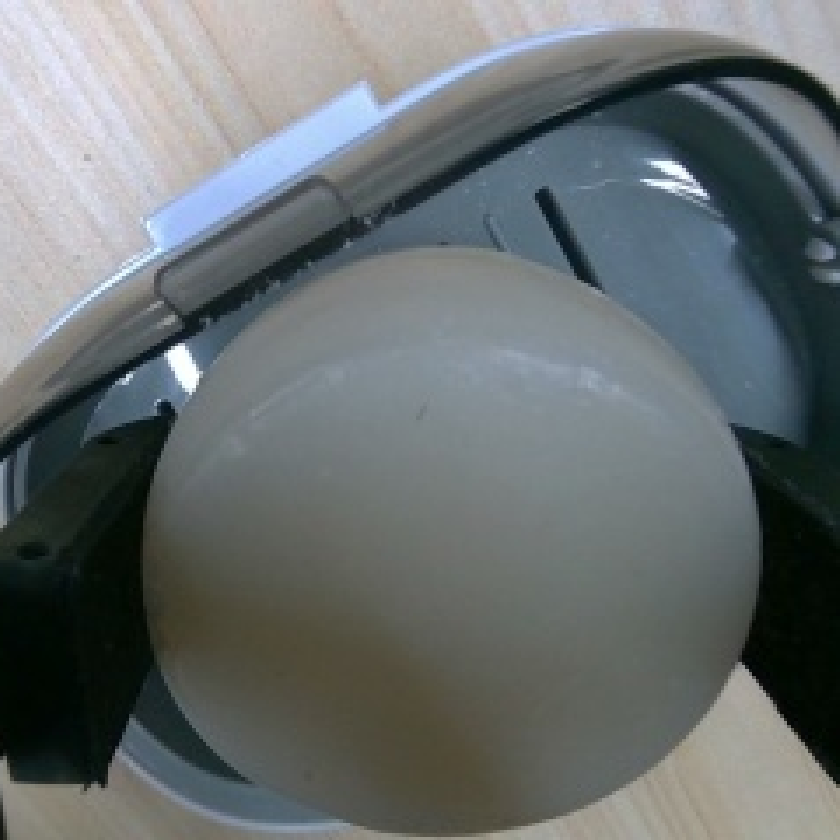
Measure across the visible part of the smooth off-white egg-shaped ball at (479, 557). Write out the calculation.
Physical span ~ 6.3 cm
Endpoints: (177, 428), (734, 667)
Span in the image = sqrt((734 - 177)**2 + (667 - 428)**2) = 606 px
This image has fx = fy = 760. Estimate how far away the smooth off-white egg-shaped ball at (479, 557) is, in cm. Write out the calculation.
Distance from the camera = focal length * physical span / span in the image = 760 * 6.3 / 606 = 7.9 cm
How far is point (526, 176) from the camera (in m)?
0.107
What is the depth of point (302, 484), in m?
0.071
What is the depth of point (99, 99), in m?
0.129
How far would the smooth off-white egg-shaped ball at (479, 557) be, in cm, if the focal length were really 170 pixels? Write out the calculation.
Distance from the camera = focal length * physical span / span in the image = 170 * 6.3 / 606 = 1.8 cm
